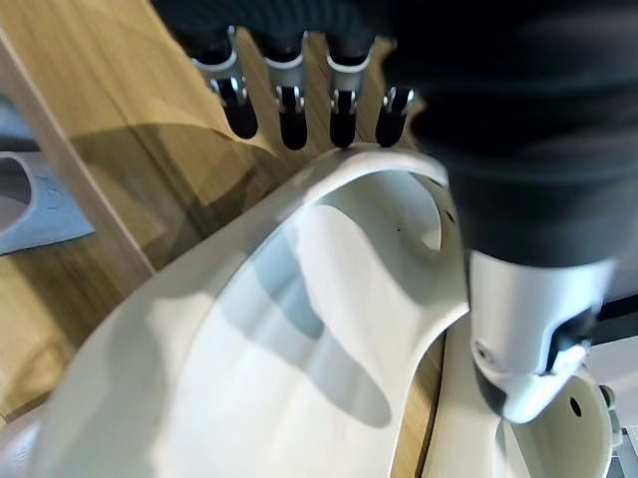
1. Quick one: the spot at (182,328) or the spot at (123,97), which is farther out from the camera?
spot at (123,97)
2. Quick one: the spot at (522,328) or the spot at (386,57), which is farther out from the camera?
spot at (522,328)
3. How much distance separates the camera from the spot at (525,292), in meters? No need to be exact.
0.07
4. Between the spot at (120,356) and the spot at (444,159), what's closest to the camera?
spot at (444,159)
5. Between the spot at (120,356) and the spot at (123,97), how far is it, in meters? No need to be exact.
0.12
